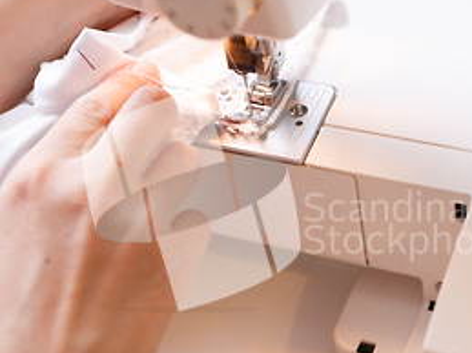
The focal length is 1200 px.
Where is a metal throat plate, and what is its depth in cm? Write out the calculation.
Location: (283, 131)
Edge pixels: (194, 144), (334, 100)
Apparent size = sqrt((334 - 194)^2 + (144 - 100)^2) = 147 px
Physical size: about 6.6 cm
Distance from the camera = focal length * physical size / apparent size = 1200 * 6.6 / 147 = 53.9 cm
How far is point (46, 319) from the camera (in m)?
0.49
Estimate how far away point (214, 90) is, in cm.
55.3
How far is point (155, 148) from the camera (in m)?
0.51
